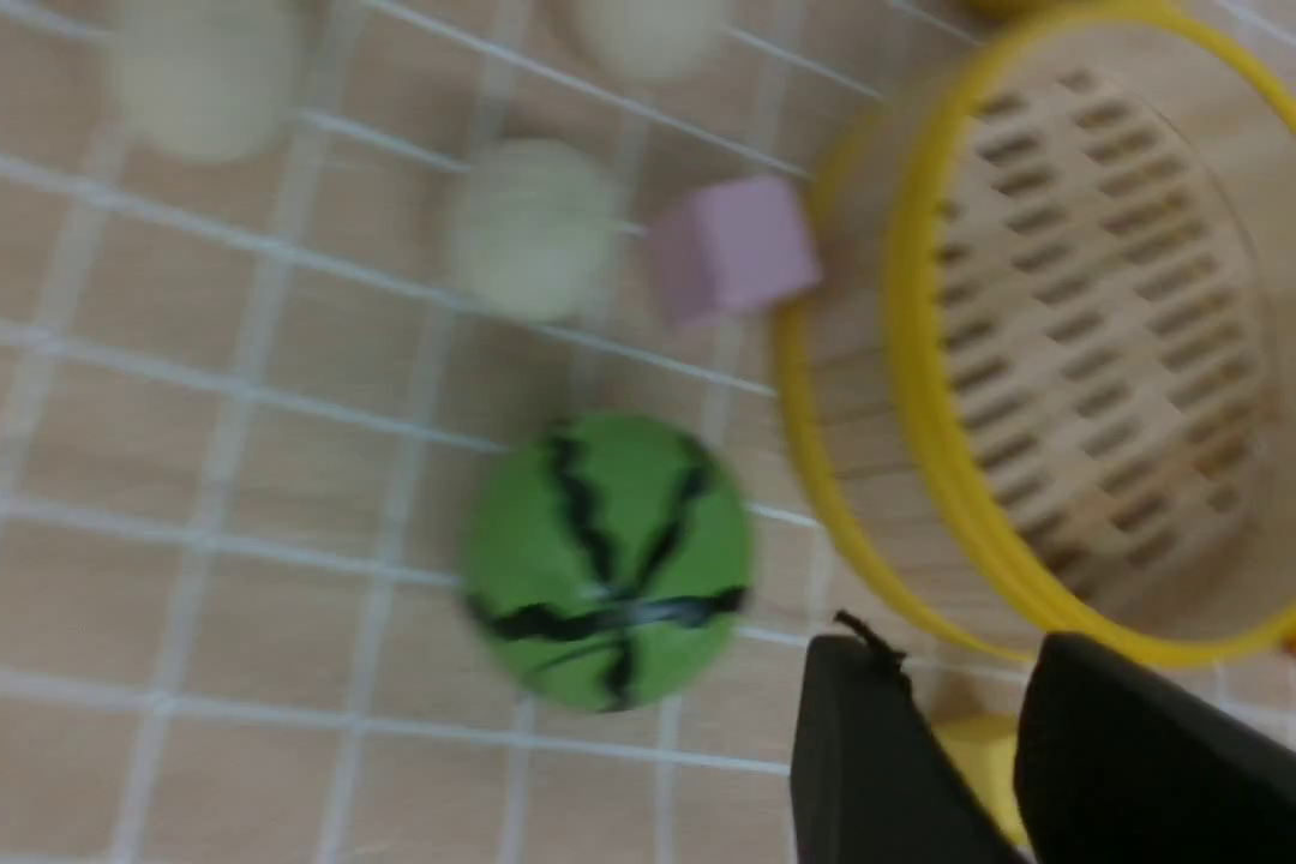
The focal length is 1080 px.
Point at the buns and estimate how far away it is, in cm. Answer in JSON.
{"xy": [203, 72], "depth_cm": 27.2}
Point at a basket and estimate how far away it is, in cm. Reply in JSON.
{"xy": [913, 396], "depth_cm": 29.8}
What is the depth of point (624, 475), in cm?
25.0
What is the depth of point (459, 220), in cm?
29.8
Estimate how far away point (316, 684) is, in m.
0.28
